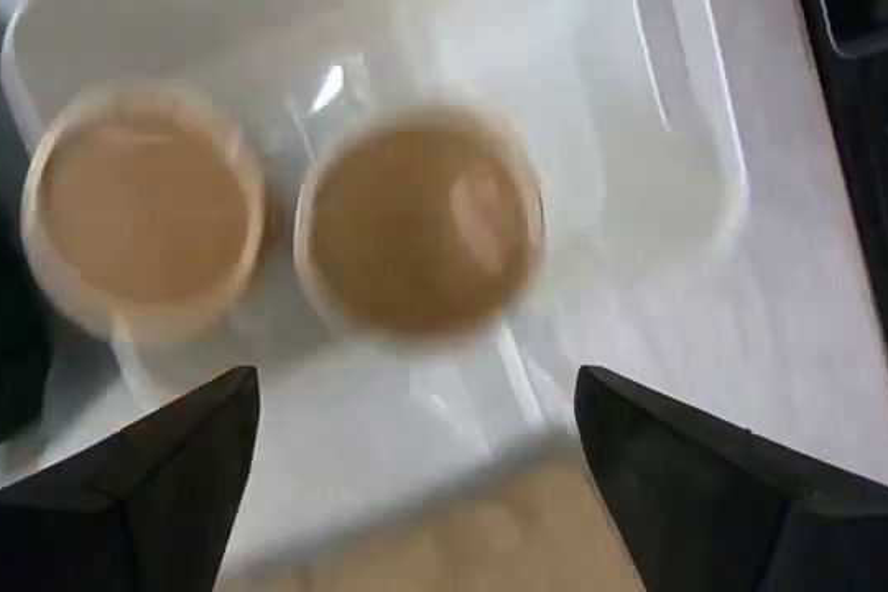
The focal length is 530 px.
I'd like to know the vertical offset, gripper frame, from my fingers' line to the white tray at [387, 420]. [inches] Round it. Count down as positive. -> 3
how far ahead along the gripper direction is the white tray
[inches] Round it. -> 5
